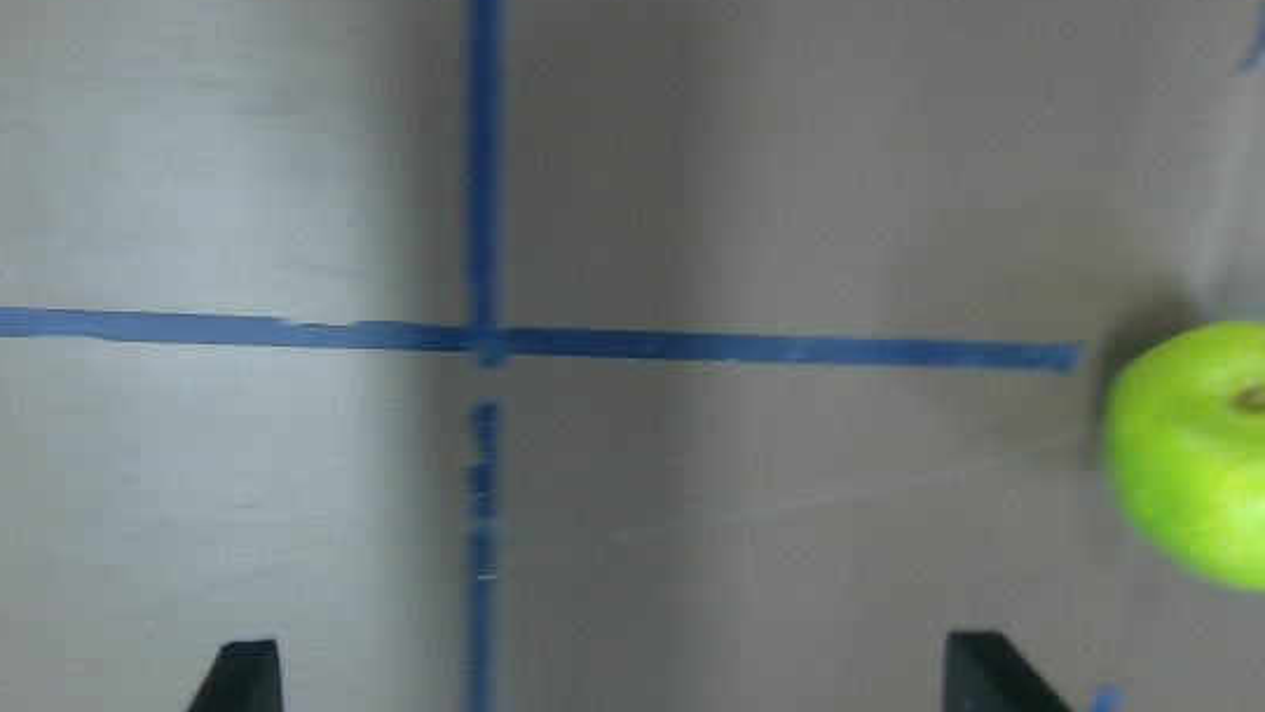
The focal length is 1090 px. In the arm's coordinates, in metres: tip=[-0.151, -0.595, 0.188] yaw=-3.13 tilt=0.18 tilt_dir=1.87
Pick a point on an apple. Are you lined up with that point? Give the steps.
Apple: pixel (1184, 418)
Spot straight below the gripper: (530, 274)
Gap right in the picture: about 0.192 m
Gap up in the picture: about -0.038 m
Picture right, in the arm's axes = (cos(yaw), sin(yaw)) = (cos(-3.13), sin(-3.13)) = (-1.000, -0.012)
Picture up, in the arm's axes = (-sin(yaw), cos(yaw)) = (0.012, -1.000)
Move = gap right * picture right + gap up * picture up = 0.192 * (-1.000, -0.012) + (-0.038) * (0.012, -1.000) = (-0.192, 0.036) m
Goal = tip + move = (-0.151, -0.595) + (-0.192, 0.036) = (-0.343, -0.559) m
Length of the move = sqrt((-0.192)^2 + 0.036^2) = 0.195 m
Lined up (within 0.02 m)? 0.195 >= 0.02, so no
